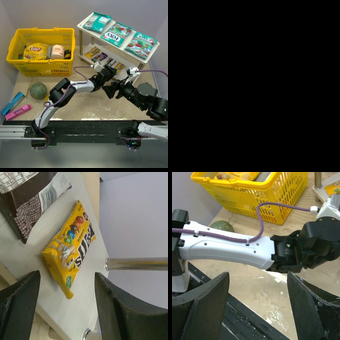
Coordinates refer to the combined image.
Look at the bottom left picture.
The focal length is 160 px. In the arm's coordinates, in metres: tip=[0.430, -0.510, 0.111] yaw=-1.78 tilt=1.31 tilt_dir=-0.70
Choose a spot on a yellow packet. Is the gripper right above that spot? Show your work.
Yellow packet: pixel (70, 247)
Spot straight below the gripper: (57, 276)
Error right in the picture: about 0.012 m
Error up in the picture: about 0.030 m
Picture right, in the arm's axes = (cos(yaw), sin(yaw)) = (cos(-1.78), sin(-1.78)) = (-0.208, -0.978)
Picture up, in the arm's axes = (-sin(yaw), cos(yaw)) = (0.978, -0.208)
Move = error right * picture right + error up * picture up = 0.012 * (-0.208, -0.978) + 0.030 * (0.978, -0.208) = (0.027, -0.018) m
Target = tip + move = (0.430, -0.510) + (0.027, -0.018) = (0.457, -0.528) m
Distance to move = sqrt(0.027^2 + (-0.018)^2) = 0.032 m
Lined up (within 0.02 m)? 0.032 >= 0.02, so no
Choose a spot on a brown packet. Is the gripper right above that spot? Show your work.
Brown packet: pixel (22, 190)
Spot straight below the gripper: (57, 276)
Error right in the picture: about -0.056 m
Error up in the picture: about 0.060 m
Picture right, in the arm's axes = (cos(yaw), sin(yaw)) = (cos(-1.78), sin(-1.78)) = (-0.208, -0.978)
Picture up, in the arm's axes = (-sin(yaw), cos(yaw)) = (0.978, -0.208)
Move = error right * picture right + error up * picture up = -0.056 * (-0.208, -0.978) + 0.060 * (0.978, -0.208) = (0.070, 0.042) m
Target = tip + move = (0.430, -0.510) + (0.070, 0.042) = (0.500, -0.468) m
Distance to move = sqrt(0.070^2 + 0.042^2) = 0.082 m
Lined up (within 0.02 m)? 0.082 >= 0.02, so no
